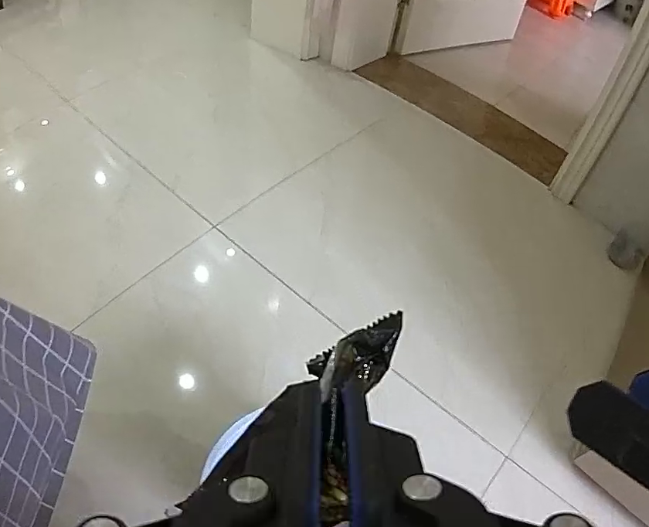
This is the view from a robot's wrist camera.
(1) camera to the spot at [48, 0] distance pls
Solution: 189.1 cm
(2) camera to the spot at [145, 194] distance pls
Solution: 108.5 cm
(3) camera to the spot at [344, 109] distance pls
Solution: 140.7 cm
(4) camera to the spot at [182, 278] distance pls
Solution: 94.9 cm
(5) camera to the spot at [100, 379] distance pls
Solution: 78.5 cm
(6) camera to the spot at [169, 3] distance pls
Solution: 185.4 cm
